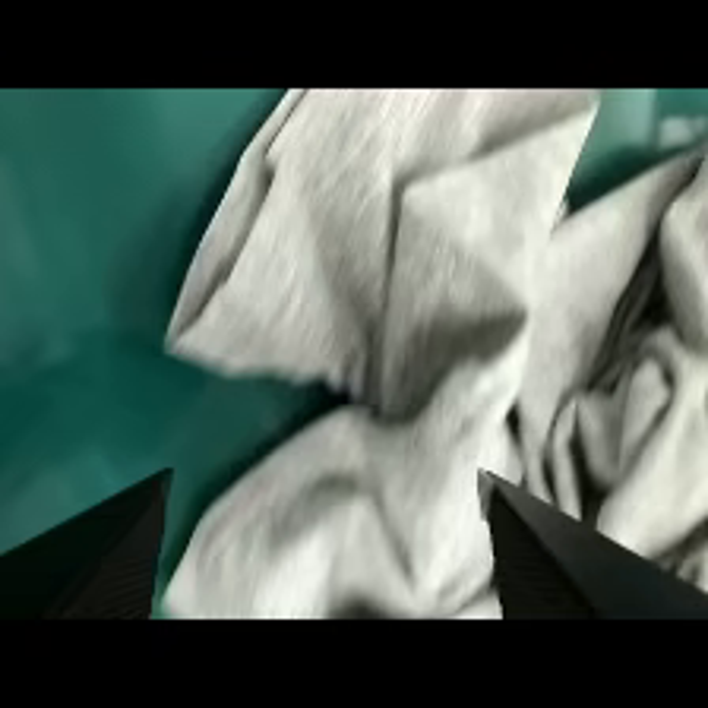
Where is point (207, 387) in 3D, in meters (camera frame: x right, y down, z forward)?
(-0.034, 0.006, 0.207)

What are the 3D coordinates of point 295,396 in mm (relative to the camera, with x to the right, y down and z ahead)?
(-10, 9, 222)

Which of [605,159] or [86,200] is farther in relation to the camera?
[605,159]

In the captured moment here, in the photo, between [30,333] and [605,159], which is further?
[605,159]

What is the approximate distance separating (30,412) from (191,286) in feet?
0.17

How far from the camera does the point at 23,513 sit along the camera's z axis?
0.19 meters

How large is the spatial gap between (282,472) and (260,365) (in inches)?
1.26

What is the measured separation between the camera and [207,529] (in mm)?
212

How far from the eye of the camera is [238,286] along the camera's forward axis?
20.1 cm

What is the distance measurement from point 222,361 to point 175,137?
5.9 cm

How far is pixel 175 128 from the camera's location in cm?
18.9

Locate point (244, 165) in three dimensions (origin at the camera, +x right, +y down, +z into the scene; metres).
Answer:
(-0.022, -0.052, 0.198)

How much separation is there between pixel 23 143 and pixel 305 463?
110 millimetres

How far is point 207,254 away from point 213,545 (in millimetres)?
81

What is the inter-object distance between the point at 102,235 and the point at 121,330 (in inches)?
0.95

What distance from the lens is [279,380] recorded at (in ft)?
0.72

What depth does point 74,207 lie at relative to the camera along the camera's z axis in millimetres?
181

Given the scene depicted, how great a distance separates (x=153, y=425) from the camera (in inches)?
7.93

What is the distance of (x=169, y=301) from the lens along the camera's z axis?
0.648 feet

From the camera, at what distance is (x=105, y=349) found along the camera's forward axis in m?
0.19
